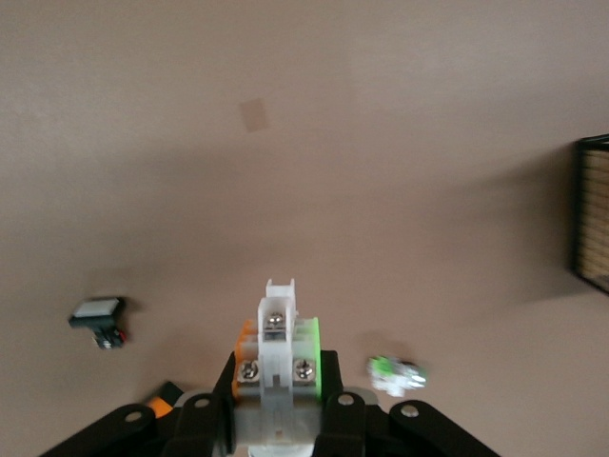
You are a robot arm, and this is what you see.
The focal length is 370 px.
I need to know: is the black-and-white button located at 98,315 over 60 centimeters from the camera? no
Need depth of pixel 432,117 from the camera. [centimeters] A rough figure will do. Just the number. 37
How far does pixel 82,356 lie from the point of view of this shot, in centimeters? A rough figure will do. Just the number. 45
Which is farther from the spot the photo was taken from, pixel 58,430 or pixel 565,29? pixel 58,430
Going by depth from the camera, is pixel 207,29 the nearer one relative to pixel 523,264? yes
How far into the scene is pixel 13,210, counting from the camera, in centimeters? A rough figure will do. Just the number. 39
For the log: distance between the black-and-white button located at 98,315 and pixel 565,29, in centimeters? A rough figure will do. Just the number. 55
